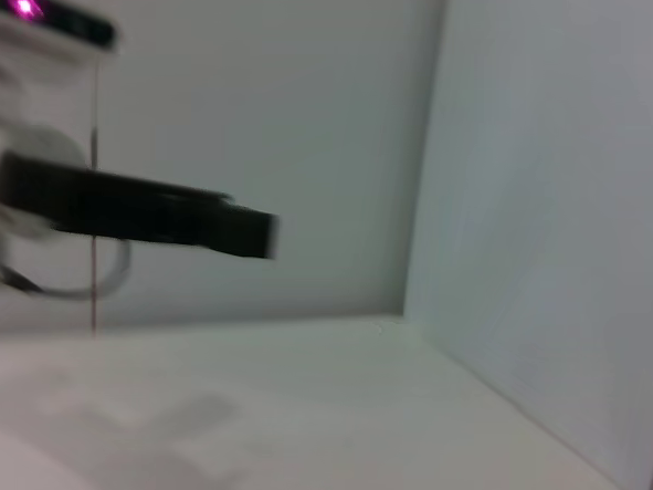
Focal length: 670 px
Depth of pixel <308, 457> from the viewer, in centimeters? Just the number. 55.7
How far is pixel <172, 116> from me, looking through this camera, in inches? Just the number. 27.3
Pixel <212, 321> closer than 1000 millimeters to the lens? Yes
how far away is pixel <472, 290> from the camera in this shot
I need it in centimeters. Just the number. 69.9
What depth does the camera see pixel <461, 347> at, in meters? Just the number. 0.726
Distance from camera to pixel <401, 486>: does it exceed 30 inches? No
